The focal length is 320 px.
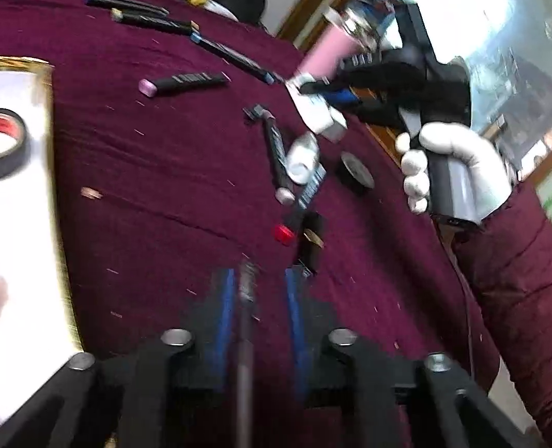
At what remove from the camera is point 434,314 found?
0.34 m

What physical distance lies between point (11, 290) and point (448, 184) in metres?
0.29

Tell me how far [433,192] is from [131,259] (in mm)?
220

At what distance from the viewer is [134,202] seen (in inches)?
8.01

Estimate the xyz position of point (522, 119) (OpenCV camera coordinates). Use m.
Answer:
(0.918, -0.355, 0.858)

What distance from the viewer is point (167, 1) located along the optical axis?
495mm

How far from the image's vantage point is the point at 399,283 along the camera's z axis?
1.100 feet

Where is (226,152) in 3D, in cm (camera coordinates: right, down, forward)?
(-4.8, -7.0, 30.1)

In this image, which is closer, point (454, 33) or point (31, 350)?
point (31, 350)

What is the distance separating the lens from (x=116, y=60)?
0.29 m

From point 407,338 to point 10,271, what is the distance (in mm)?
325

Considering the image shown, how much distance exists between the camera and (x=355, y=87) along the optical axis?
262 millimetres

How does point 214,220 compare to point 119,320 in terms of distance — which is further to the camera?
point 214,220

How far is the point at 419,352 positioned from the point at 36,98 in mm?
402

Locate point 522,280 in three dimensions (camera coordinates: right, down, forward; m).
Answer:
(0.205, 0.052, 0.203)

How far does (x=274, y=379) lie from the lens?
184 millimetres

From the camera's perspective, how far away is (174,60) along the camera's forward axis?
36.0cm

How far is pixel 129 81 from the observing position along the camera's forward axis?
0.926 feet

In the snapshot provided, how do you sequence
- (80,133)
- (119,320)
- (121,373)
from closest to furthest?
(121,373) < (119,320) < (80,133)

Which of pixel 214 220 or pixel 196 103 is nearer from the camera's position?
pixel 214 220

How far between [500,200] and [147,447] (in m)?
0.27

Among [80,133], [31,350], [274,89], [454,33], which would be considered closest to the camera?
[31,350]

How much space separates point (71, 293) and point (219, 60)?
1.360 feet
